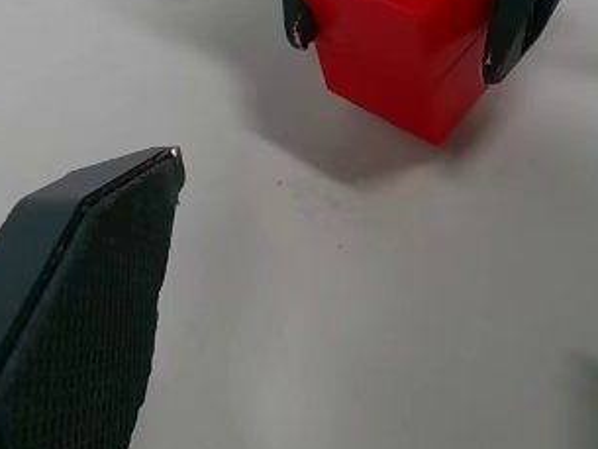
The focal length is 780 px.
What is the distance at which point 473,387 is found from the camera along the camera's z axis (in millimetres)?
124

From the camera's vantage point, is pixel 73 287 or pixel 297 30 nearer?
pixel 73 287

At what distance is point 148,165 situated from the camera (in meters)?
0.10

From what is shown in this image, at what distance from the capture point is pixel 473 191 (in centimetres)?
15.1

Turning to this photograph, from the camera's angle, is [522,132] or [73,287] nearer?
[73,287]

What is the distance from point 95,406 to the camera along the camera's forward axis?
78 millimetres

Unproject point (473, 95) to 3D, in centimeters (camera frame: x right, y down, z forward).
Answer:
(3.7, -2.8, 16.1)

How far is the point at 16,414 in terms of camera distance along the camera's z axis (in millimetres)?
64

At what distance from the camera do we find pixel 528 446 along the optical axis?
0.384 feet

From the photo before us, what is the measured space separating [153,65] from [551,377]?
118mm

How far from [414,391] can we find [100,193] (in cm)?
6.4

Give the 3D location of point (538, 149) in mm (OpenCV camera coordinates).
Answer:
(50, -15, 157)

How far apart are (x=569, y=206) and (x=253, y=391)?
0.07 metres

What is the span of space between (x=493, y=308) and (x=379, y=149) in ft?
0.15

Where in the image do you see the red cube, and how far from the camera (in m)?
(398, 0), 0.131 m

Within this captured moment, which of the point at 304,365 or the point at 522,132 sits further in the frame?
the point at 522,132

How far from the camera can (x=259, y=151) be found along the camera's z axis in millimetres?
165

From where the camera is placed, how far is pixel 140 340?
90 millimetres
